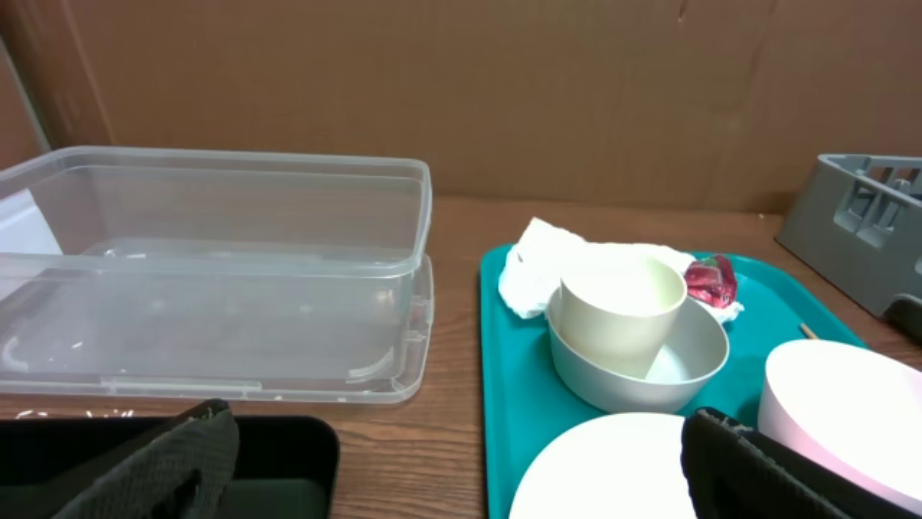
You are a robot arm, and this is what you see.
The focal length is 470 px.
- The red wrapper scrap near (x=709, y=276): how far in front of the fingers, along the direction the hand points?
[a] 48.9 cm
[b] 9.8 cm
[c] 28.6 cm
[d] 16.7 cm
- c
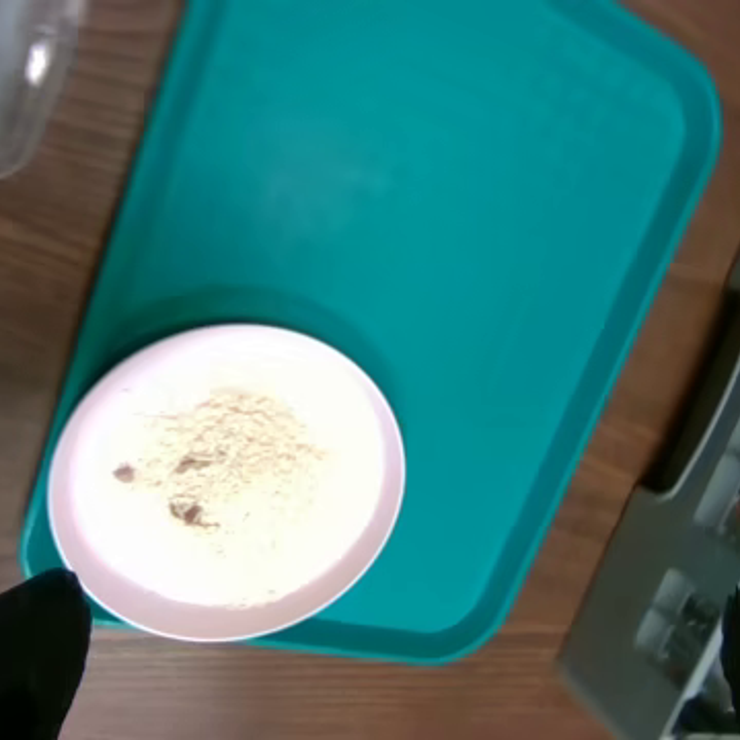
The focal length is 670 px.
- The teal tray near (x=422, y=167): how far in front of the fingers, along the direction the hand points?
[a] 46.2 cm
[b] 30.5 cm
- b
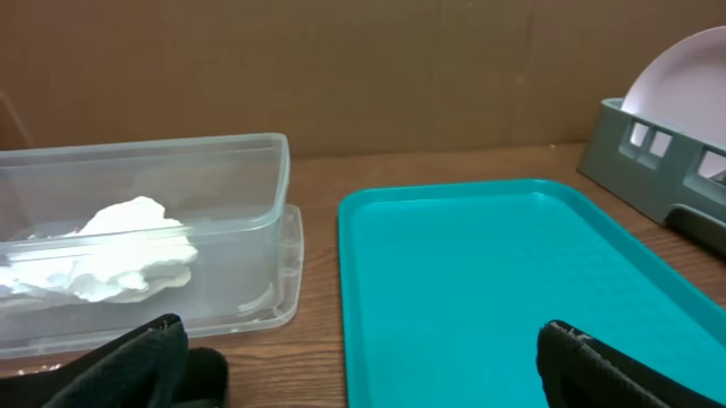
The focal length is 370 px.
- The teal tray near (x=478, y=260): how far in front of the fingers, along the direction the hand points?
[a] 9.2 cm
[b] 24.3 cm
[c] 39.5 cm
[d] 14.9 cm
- b
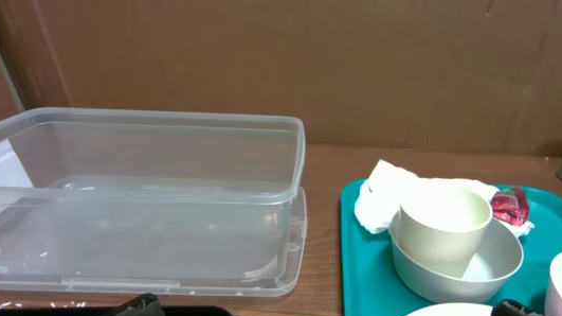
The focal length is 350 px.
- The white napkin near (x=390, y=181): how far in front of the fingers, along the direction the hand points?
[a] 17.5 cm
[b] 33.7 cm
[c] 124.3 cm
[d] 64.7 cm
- b
